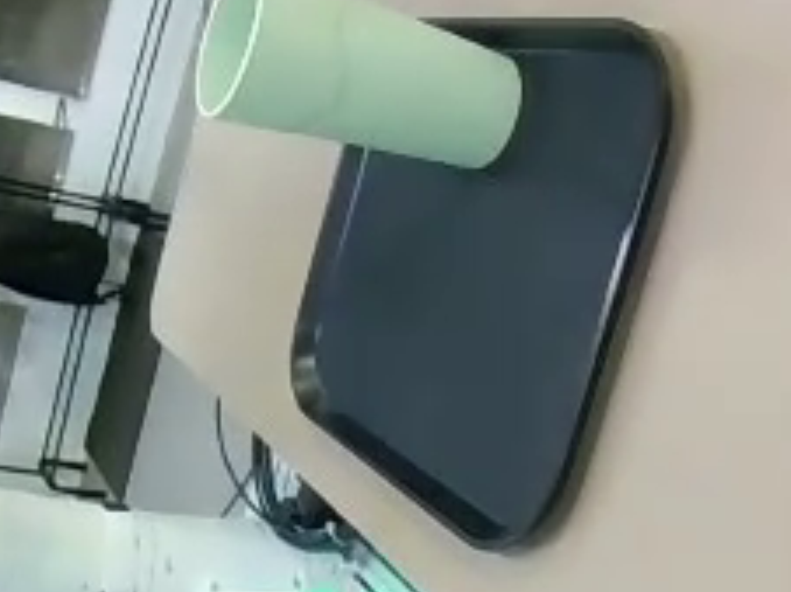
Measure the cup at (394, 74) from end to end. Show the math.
Physical size ≈ 17.0 cm
Edge pixels: (208, 31), (519, 103)
Apparent size = √((519 - 208)² + (103 - 31)²) = 319 px
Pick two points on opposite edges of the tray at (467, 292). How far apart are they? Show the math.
Physical size ≈ 26.4 cm
Edge pixels: (406, 495), (548, 22)
Apparent size = √((548 - 406)² + (495 - 22)²) = 494 px
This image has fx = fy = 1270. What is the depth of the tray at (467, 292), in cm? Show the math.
Depth = focal length × physical size / apparent size = 1270 × 26.4 / 494 = 67.9 cm
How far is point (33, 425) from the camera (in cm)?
468.8
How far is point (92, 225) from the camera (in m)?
4.309
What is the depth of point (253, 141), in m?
1.031
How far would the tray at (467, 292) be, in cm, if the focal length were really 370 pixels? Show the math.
Depth = focal length × physical size / apparent size = 370 × 26.4 / 494 = 19.8 cm
